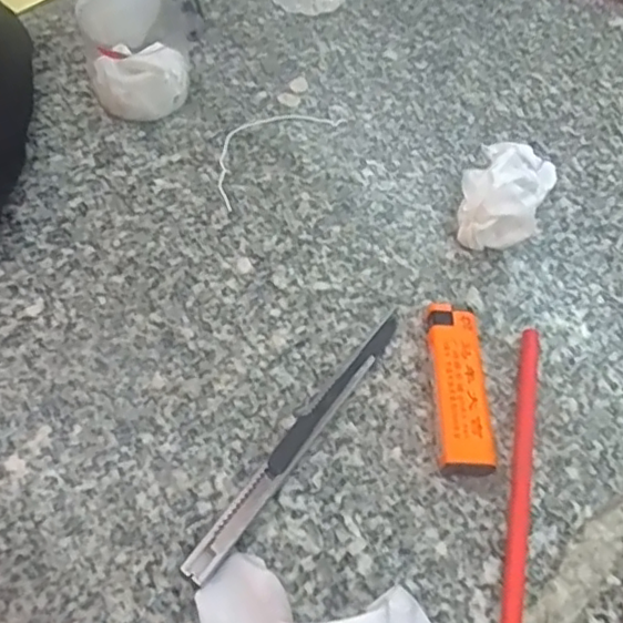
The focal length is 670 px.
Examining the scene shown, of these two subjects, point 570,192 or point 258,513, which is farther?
point 570,192

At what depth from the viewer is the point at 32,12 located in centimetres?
43.1

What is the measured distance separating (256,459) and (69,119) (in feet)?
0.765

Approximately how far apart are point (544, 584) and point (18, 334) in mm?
249

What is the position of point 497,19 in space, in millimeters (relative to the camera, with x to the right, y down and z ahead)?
(130, -205, 468)

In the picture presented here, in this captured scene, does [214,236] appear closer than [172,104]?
Yes

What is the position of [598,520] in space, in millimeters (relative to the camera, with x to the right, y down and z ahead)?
(119, 87, 277)

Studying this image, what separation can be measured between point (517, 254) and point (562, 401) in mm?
85

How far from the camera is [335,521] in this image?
10.63 inches

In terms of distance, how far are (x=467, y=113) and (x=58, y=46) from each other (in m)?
0.260

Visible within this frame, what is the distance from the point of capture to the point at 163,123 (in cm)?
38.7

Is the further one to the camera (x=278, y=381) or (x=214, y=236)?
(x=214, y=236)

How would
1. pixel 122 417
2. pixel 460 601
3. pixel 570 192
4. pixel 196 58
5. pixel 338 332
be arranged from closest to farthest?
pixel 460 601 → pixel 122 417 → pixel 338 332 → pixel 570 192 → pixel 196 58

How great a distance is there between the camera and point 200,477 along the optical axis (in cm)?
27.5

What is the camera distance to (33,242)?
1.095 ft

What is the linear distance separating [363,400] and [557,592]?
0.354 feet

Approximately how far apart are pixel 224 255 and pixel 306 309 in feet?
0.172

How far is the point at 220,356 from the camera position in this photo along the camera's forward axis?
307 millimetres

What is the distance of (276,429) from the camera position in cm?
28.9

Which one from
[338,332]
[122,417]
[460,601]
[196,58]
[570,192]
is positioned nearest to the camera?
[460,601]

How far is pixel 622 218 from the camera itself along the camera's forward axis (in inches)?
14.71

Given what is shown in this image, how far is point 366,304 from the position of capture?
1.080ft

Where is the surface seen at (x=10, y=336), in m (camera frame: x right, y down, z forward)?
(-0.137, 0.011, 0.304)
